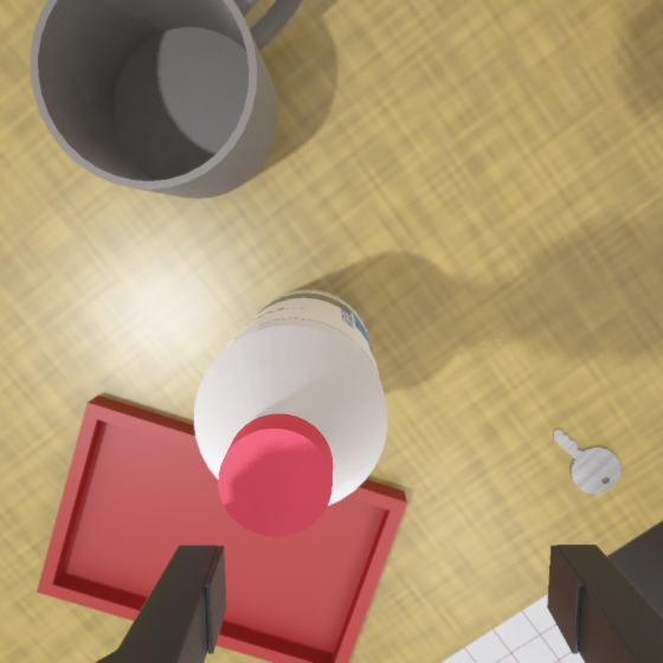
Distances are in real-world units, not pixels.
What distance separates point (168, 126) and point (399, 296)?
0.476ft

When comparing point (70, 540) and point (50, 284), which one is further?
point (70, 540)

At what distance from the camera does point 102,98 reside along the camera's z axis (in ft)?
0.960

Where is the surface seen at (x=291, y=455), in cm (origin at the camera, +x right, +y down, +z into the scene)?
(-1.0, 3.2, 16.0)

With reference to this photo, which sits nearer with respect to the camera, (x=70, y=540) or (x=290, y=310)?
(x=290, y=310)

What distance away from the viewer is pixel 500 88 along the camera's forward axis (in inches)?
12.13

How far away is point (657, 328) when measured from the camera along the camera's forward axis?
327 millimetres

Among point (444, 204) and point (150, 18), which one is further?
point (444, 204)

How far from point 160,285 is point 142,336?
0.029 m

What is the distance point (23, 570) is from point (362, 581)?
195 millimetres

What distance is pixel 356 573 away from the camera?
35.0 cm

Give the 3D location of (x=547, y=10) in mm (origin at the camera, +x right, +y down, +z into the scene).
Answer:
(105, -157, 302)

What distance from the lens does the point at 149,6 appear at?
0.269 metres

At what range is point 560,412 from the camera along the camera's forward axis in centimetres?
33.6

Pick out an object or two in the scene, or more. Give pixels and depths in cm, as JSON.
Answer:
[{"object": "mug", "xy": [159, 90], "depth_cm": 30.6}, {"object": "tray", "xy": [174, 501], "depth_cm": 34.4}, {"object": "key", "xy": [590, 465], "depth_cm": 33.7}, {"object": "bottle", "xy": [293, 391], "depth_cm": 18.5}]

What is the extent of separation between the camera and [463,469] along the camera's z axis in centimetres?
34.2

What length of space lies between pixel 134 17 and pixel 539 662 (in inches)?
44.91

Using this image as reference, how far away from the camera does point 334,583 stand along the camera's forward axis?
351 mm
